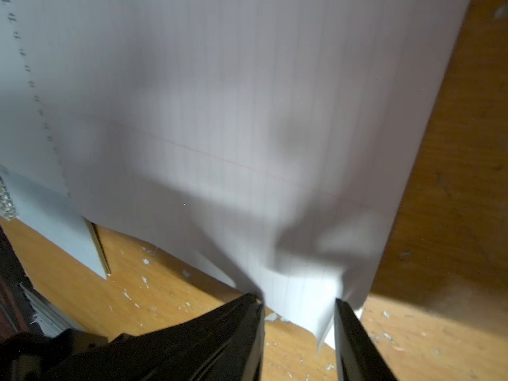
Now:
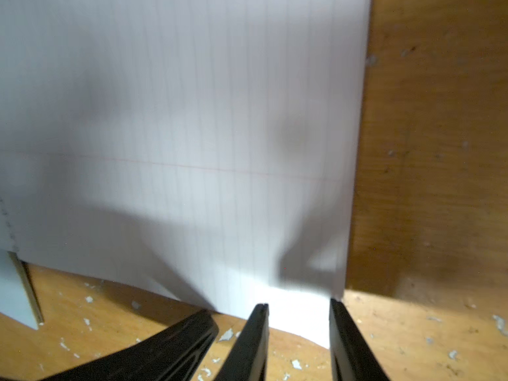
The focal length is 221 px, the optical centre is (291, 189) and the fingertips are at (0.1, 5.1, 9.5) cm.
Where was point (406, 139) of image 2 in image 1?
out of view
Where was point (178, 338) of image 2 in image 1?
[226, 320]
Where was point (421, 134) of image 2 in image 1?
out of view
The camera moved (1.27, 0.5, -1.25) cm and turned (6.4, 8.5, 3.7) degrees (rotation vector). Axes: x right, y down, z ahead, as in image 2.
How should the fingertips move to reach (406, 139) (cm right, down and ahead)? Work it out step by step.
In image 1: out of view, so can't triangulate
Depth ≈ 8.0 cm
Right of the camera = (x − centre x) × depth / focal length = (406 − 291) × 8.0 / 221 = 4.2 cm
Down from the camera = (y − centre y) × depth / focal length = (139 − 189) × 8.0 / 221 = -1.8 cm
Offset = (right, down, depth) − fingertips = (4.2, -1.8, 8.0) − (0.1, 5.1, 9.5) = (4.1, -6.9, -1.5) cm
If I closed now, would that point be between the fingertips? no
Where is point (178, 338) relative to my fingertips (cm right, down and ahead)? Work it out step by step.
In image 1: (226, 320)
Lens distortion: small
With the camera's turn undone = (226, 320) rotated by (-6.4, -8.5, -3.7) degrees = (192, 371)
Disparity in y = 371 − 338 = 33 px
Pixels from centre = 371 − 189 = 182 px
Depth = (focal length × move down − pixels from centre × move ahead) / disparity = (221 × 0.5 − 182 × (-1.25)) / 33 = (110.5 − (-227.5)) / 33 = 338 / 33 = 10.2 cm
Right of the camera ≈ -5.2 cm
Down from the camera ≈ 6.4 cm
Offset = (right, down, depth) − fingertips = (-5.2, 6.4, 10.2) − (0.1, 5.1, 9.5) = (-5.3, 1.3, 0.7) cm
If I closed now, would that point be between the fingertips? no
